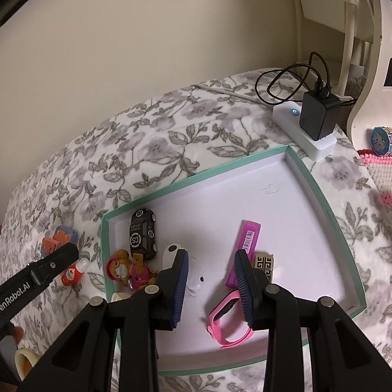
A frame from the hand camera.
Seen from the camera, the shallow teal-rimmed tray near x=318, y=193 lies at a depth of 7 inches.
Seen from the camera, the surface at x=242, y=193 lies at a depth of 9 inches.
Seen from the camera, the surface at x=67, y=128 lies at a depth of 18 inches.
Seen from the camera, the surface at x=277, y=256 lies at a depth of 7 inches.
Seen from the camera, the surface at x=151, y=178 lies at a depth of 12 inches.
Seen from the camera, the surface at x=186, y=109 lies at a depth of 14 inches.
